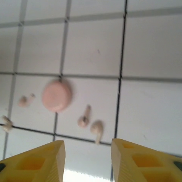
I need the distance between the fingertips and the earbuds at (96, 128). Tell me briefly.
About 0.139 m.
